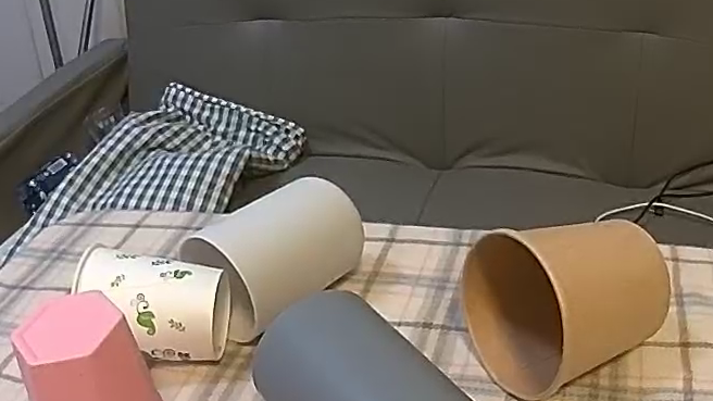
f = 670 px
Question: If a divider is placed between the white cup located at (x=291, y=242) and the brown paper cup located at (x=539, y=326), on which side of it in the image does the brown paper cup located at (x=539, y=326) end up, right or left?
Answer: right

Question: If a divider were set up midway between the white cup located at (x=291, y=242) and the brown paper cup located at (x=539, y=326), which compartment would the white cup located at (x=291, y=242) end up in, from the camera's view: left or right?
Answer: left

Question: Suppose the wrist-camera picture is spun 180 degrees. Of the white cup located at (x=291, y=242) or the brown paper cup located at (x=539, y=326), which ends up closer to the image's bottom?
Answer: the white cup

